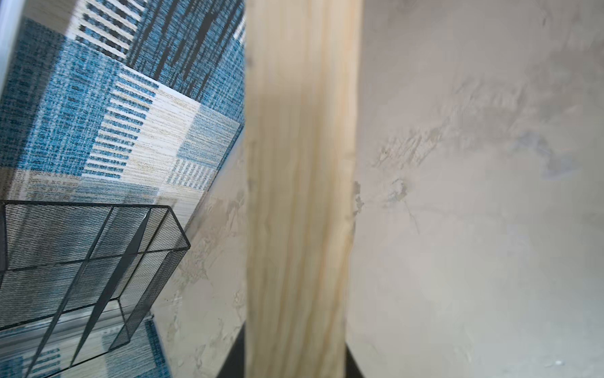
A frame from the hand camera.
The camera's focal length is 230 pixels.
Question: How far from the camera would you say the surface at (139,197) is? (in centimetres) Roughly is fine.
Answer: 50 centimetres

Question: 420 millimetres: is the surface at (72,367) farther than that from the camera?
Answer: yes

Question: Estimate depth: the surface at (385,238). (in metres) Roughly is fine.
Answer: 0.35 metres

